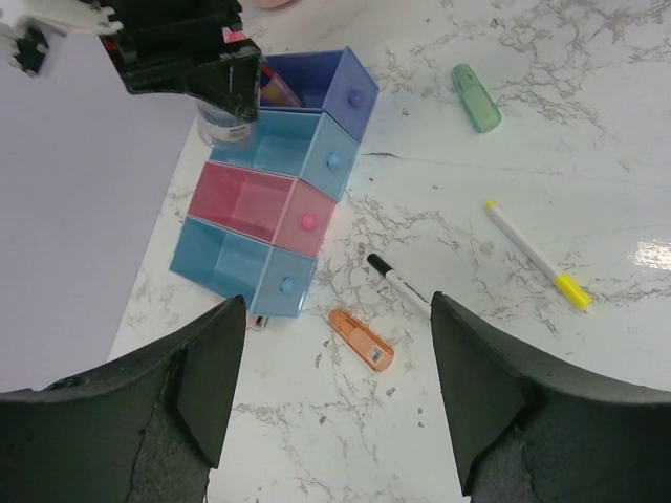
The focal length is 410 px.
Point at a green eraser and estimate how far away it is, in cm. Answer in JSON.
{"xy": [480, 107], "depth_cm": 40.4}
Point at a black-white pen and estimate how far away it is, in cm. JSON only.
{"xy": [409, 292], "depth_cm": 40.4}
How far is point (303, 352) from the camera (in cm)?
46.5
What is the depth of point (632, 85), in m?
0.35
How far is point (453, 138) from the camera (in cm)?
42.6
